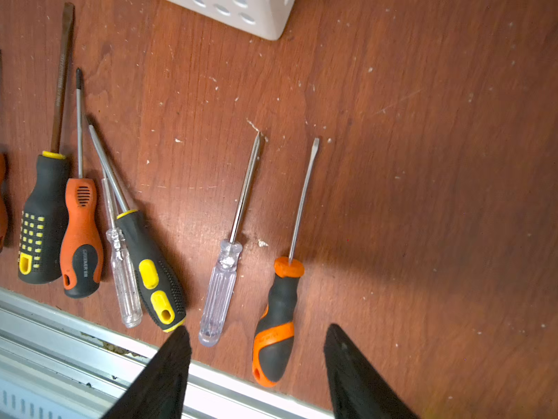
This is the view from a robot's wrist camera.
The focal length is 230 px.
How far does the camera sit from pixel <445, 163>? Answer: 14.1 cm
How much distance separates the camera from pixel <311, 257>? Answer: 15.9 cm
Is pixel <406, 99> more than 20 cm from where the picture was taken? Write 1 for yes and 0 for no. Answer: 0
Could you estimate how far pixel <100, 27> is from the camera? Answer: 14.7 cm
